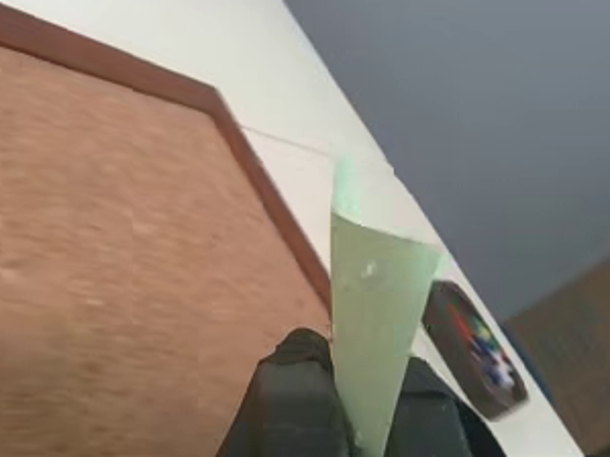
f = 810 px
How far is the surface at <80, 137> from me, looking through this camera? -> 23.6 centimeters.
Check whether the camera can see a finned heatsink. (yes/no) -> No.
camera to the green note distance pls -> 8.0 centimeters.
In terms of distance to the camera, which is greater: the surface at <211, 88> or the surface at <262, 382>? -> The surface at <211, 88>.
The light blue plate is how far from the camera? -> The camera can't see the light blue plate from here.
